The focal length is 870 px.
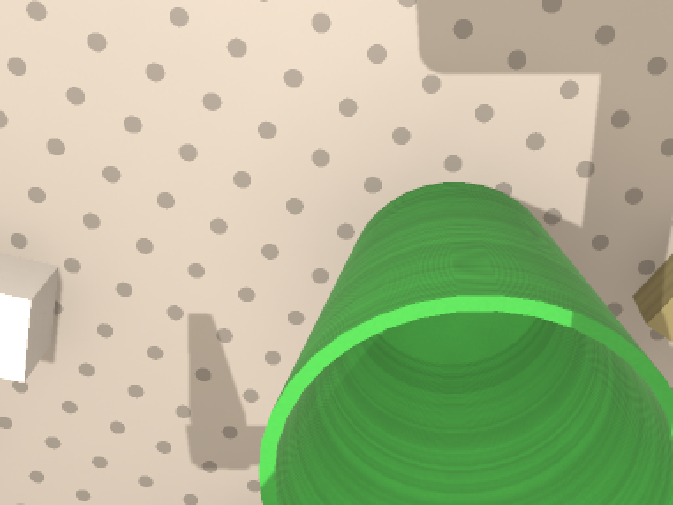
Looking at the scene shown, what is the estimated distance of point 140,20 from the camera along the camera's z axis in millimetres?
214

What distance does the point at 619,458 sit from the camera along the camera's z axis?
181 mm

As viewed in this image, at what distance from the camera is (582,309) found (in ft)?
0.484

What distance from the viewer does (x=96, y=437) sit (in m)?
0.270

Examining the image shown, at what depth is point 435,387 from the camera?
236 mm

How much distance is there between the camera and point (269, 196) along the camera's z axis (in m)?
0.231

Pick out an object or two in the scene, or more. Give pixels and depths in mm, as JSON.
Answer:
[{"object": "cup", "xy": [470, 428], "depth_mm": 223}]

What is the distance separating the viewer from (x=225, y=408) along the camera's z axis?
26.2 cm
